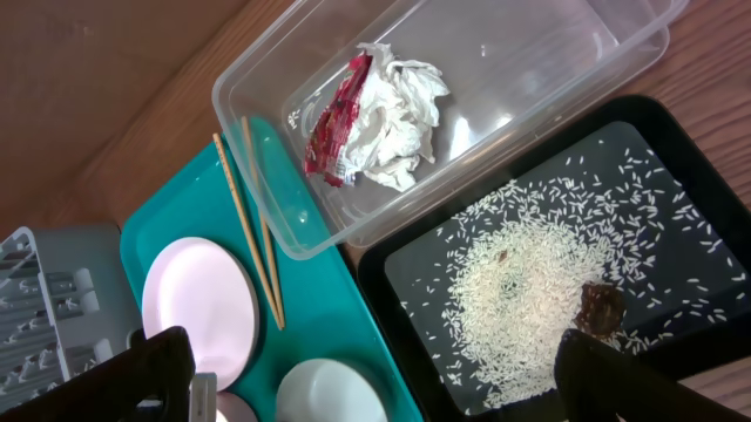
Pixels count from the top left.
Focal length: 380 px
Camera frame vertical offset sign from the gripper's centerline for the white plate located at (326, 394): Down.
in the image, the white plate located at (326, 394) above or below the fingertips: Below.
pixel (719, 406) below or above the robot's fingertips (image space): Below.
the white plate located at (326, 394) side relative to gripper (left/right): Left.
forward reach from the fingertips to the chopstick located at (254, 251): 30.0 cm.
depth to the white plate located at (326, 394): 39.6 cm.
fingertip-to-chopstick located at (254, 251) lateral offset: Left by 13.6 cm.
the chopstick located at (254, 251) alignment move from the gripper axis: Left by 13.6 cm, down by 15.2 cm.
